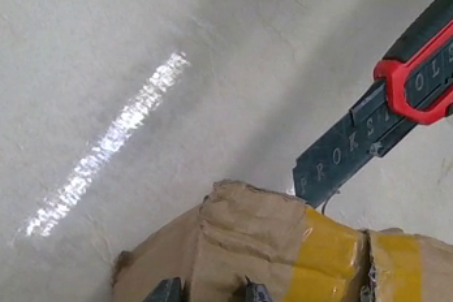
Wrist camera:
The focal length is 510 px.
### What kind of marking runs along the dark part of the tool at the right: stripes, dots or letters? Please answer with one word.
Letters

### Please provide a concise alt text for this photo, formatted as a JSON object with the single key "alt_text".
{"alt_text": "A red and black cutting tool beside a taped cardboard box on a pale grey surface."}

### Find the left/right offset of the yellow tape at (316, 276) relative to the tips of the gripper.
3.2 cm right

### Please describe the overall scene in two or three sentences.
A worn brown cardboard box with yellow tape on it occupies the bottom of the view, and the tips of dark gripper fingers are visible at the lower edge. A red and black tool resembling a utility knife extends in from the right, just above the box. The background is a pale grey surface with a bright streak of reflected light on the left.

